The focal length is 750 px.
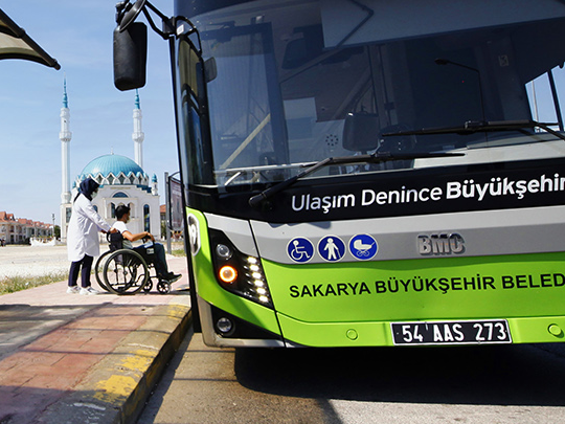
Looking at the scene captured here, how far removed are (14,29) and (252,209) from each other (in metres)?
3.72

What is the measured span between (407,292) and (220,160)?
1.28 m

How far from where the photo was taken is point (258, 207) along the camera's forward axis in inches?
173

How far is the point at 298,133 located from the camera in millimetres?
4570

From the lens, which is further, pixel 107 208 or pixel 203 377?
pixel 107 208

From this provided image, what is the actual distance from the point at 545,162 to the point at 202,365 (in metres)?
2.93

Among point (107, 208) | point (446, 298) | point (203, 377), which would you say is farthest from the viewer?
point (107, 208)

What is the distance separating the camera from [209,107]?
4.74 m

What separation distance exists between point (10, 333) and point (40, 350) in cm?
111

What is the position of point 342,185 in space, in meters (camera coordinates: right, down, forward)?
(0.30, -0.15, 4.37)

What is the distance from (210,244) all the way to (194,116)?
2.84ft

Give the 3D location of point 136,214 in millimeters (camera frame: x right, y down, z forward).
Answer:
(-5290, 82, 27045)

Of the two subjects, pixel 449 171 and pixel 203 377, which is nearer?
pixel 449 171

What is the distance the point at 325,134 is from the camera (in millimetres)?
4554

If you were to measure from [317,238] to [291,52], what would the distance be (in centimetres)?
122

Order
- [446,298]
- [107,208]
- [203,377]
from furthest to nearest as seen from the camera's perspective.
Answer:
1. [107,208]
2. [203,377]
3. [446,298]

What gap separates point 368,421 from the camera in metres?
4.23

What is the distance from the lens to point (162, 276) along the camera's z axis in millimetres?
11086

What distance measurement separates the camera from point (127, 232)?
1125cm

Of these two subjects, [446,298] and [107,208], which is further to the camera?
[107,208]

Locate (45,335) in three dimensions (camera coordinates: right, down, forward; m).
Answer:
(-1.97, 1.04, 6.10)

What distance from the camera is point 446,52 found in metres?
4.72

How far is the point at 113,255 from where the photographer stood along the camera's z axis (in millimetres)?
10874
